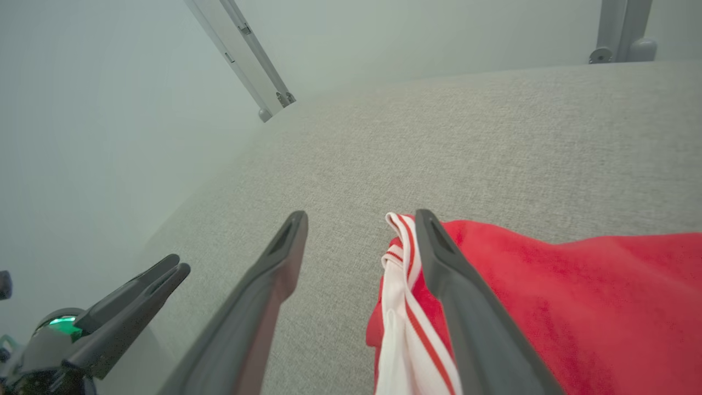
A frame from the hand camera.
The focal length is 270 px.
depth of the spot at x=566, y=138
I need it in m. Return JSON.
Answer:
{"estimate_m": 0.217}
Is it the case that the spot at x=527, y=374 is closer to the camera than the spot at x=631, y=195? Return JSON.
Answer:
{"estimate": true}
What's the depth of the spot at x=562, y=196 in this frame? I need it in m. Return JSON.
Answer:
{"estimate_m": 0.185}
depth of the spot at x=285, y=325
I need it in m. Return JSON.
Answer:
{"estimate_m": 0.217}
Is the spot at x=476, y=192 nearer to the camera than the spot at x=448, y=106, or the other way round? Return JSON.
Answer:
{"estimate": "spot at x=476, y=192"}
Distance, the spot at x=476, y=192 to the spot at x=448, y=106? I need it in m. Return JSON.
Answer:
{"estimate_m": 0.150}
